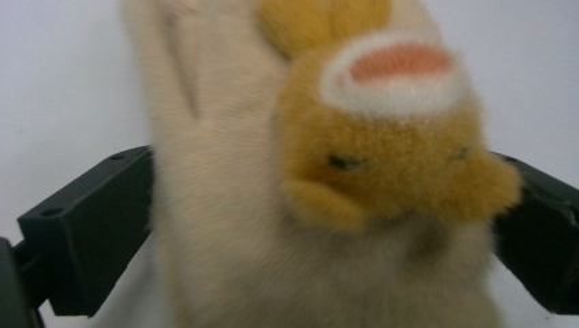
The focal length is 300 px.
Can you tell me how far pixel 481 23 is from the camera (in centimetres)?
13.8

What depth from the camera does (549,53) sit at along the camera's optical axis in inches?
5.45

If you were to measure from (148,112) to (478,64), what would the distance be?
13.9cm

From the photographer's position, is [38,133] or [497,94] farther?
[497,94]

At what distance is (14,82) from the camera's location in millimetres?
108

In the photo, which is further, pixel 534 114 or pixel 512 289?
pixel 534 114

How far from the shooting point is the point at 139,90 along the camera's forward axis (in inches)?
4.17

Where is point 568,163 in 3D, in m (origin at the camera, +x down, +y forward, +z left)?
(0.000, 0.126, -0.119)

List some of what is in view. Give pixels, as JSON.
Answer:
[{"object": "plush glove", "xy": [301, 205]}]

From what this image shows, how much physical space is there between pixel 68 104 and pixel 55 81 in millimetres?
11

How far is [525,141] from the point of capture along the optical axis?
0.412 ft

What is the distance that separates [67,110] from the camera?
4.22 inches

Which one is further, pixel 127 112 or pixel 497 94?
pixel 497 94

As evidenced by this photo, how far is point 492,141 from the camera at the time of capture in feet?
0.404

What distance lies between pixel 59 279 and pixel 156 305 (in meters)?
0.032

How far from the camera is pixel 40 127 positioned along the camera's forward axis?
104 mm

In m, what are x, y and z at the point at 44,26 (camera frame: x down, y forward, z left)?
(-0.053, 0.114, 0.095)
